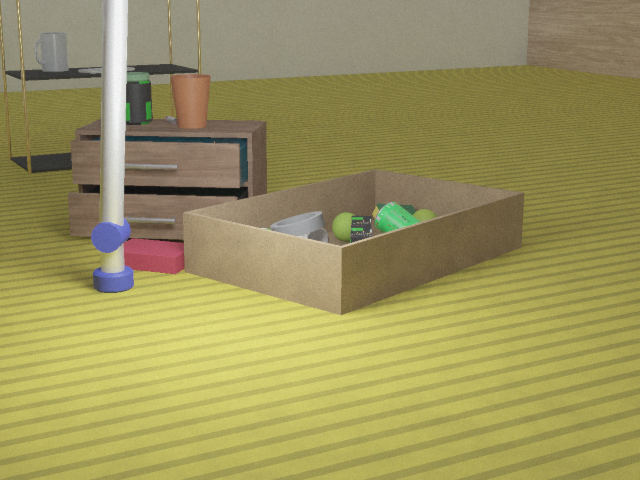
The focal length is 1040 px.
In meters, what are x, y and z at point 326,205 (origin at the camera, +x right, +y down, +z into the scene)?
(0.014, -0.077, 2.319)

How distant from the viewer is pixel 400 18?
5.987 metres

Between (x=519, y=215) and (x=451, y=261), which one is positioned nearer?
(x=451, y=261)

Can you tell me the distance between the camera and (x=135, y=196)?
2.225 metres

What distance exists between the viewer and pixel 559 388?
4.836 ft

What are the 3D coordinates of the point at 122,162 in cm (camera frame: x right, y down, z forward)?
(-35.5, -13.9, 186.8)

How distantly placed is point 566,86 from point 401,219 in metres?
3.453

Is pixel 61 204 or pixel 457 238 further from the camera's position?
pixel 61 204

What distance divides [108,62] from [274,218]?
0.541 m

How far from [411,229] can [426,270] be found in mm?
103

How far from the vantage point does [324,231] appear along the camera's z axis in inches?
82.42

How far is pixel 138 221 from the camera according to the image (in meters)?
2.201

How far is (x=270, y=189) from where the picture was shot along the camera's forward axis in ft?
9.206

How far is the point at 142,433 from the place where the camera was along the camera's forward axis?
132.9 cm

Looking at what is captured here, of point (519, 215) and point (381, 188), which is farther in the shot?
point (381, 188)

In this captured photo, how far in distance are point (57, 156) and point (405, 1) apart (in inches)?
126.84

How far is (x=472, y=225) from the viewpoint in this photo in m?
2.057
